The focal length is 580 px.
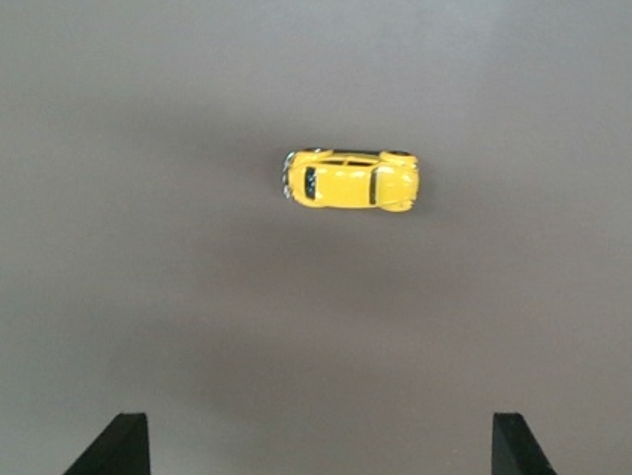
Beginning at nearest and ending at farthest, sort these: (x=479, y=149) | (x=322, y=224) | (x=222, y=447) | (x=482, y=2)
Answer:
1. (x=482, y=2)
2. (x=479, y=149)
3. (x=322, y=224)
4. (x=222, y=447)

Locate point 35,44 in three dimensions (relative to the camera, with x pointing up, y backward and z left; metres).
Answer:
(0.153, -0.467, 0.221)

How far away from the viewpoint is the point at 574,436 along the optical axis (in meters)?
0.550

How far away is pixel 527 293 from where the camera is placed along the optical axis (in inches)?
19.92

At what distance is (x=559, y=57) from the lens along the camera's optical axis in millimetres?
439

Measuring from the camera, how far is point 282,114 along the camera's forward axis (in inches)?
18.55

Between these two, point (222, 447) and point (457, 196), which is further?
point (222, 447)

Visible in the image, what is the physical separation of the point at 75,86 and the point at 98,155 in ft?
0.189

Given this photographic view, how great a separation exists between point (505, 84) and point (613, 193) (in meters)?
0.133

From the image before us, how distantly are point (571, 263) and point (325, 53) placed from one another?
277mm

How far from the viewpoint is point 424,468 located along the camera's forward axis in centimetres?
57.3

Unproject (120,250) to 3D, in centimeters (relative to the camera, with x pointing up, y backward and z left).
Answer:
(-1.0, -51.9, 16.8)

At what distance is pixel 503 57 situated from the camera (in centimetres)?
44.3

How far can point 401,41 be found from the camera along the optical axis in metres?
0.445

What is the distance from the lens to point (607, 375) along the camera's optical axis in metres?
0.527

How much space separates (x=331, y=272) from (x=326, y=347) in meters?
0.073

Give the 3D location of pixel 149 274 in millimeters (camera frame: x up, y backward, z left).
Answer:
(-31, -524, 145)

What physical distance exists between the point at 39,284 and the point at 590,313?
1.613 ft

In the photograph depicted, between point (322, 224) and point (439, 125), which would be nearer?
point (439, 125)

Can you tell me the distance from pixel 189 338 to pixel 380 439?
8.05 inches

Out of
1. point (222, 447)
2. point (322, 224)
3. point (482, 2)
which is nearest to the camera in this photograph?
point (482, 2)

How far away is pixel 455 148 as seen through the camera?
18.48 inches

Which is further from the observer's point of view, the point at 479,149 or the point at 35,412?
the point at 35,412
